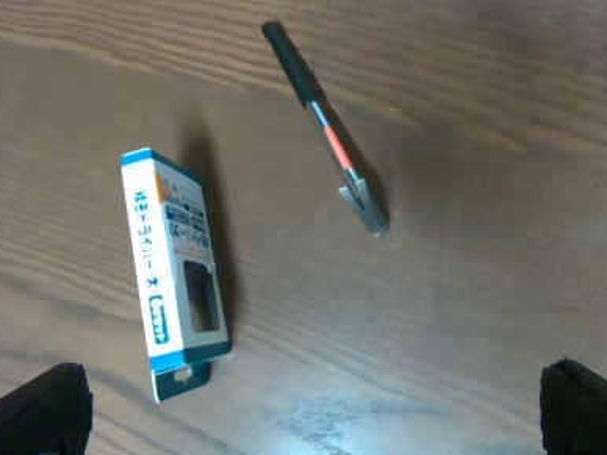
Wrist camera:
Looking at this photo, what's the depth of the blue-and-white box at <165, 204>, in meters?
0.309 m from the camera.
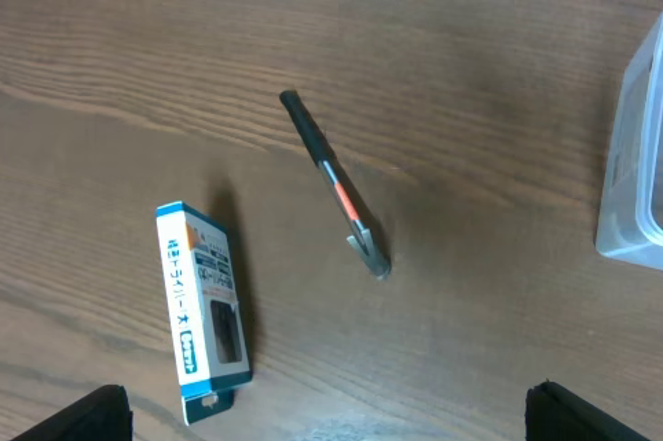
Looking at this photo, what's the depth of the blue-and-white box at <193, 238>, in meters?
0.313 m from the camera.
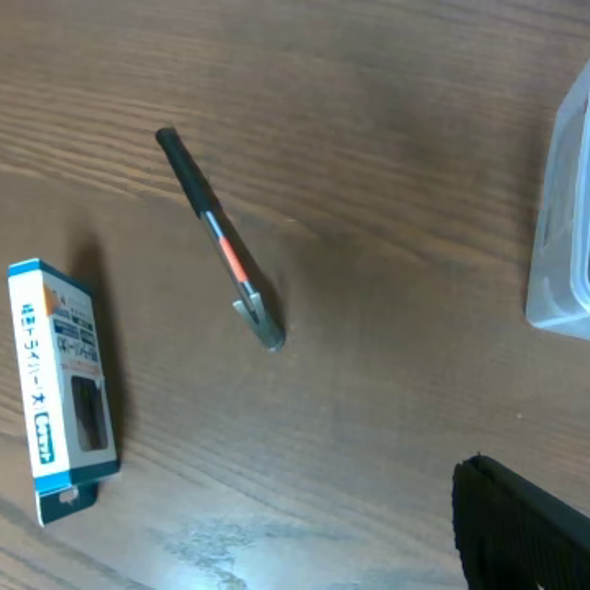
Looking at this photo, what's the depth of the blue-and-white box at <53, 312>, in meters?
0.315 m from the camera.
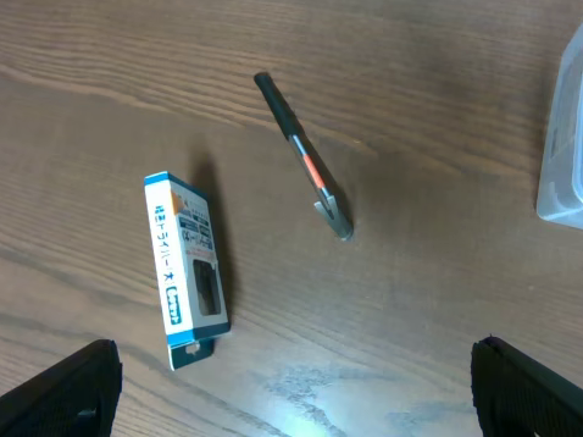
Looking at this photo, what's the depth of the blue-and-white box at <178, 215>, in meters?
0.308 m from the camera.
